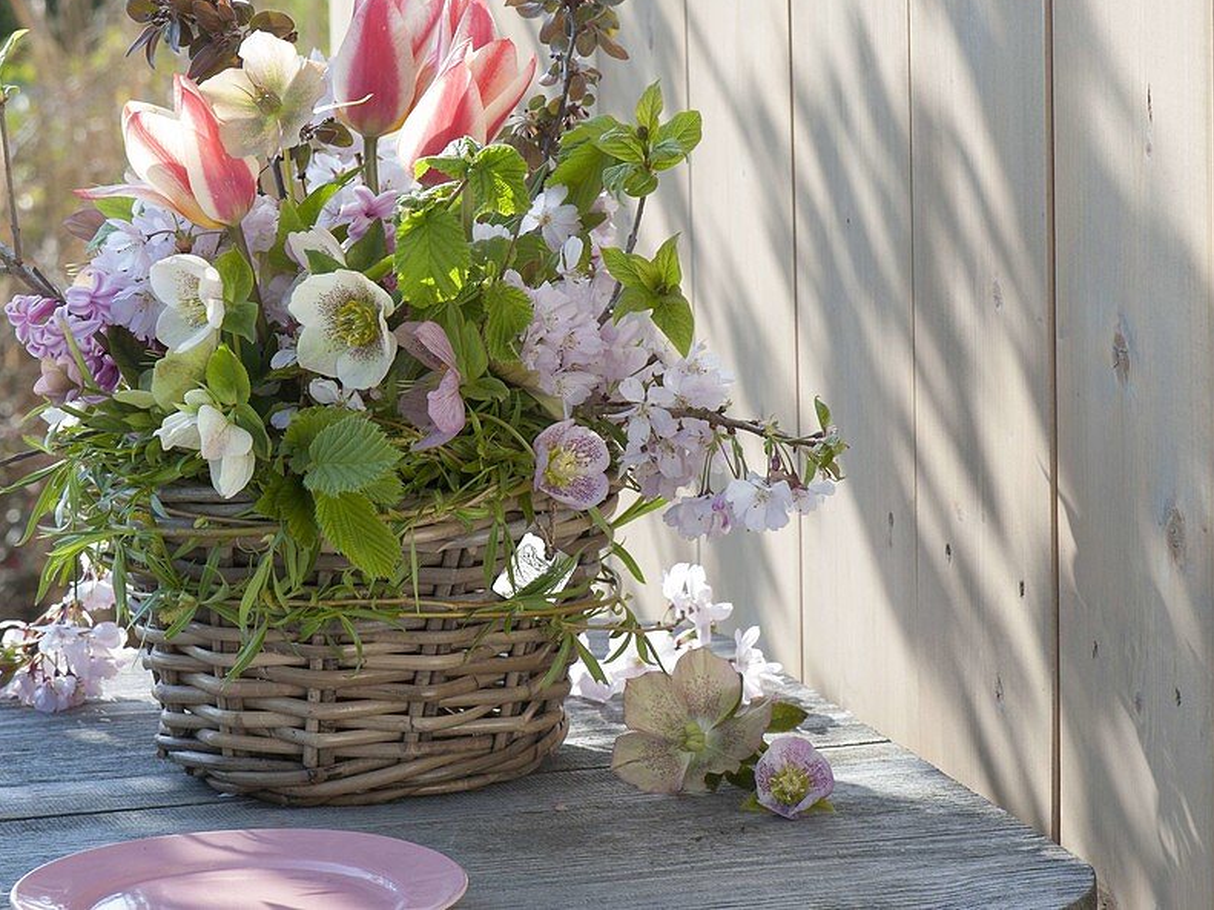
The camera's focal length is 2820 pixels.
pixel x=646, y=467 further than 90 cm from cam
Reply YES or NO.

YES

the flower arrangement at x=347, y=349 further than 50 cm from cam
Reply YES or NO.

YES

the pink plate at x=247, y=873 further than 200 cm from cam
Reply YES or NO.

NO

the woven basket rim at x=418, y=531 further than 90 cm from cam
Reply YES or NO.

YES

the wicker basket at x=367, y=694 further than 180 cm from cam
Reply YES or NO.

NO

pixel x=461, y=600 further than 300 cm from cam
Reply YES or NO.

NO

